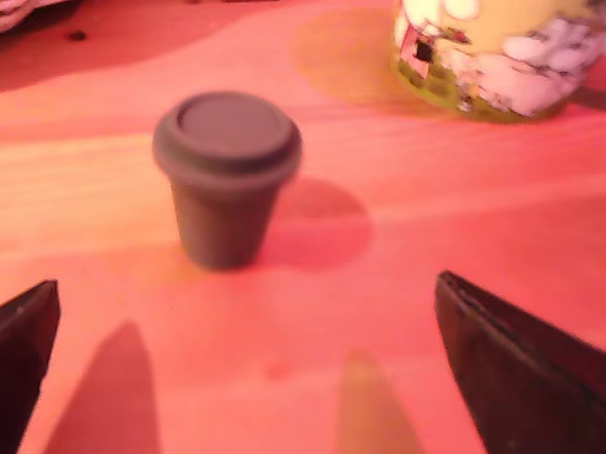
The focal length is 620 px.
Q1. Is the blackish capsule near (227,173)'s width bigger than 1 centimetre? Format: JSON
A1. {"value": true}

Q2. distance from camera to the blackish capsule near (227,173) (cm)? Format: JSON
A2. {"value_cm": 13.4}

